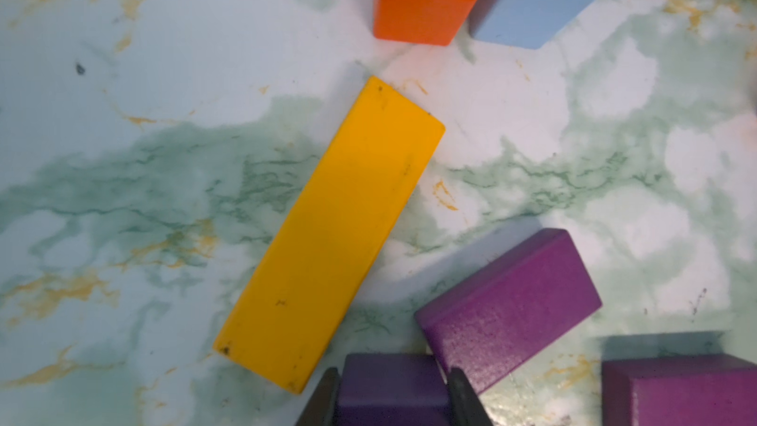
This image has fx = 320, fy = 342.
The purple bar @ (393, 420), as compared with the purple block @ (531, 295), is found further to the left in the image.
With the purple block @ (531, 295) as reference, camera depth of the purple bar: closer.
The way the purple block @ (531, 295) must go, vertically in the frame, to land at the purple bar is down.
